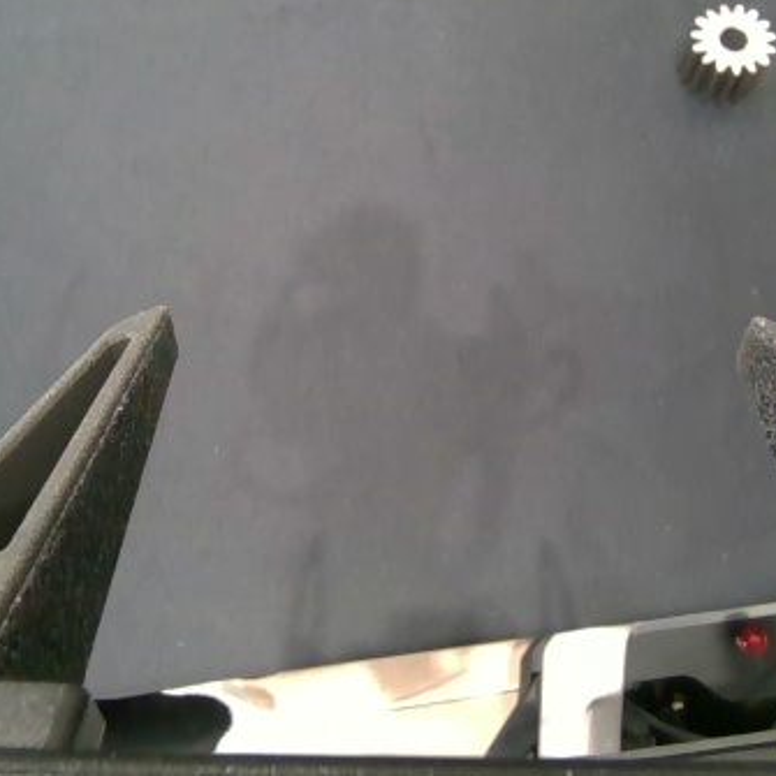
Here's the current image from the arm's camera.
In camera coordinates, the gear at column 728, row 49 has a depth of 15.1in.
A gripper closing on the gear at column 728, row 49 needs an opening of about 1.6in.
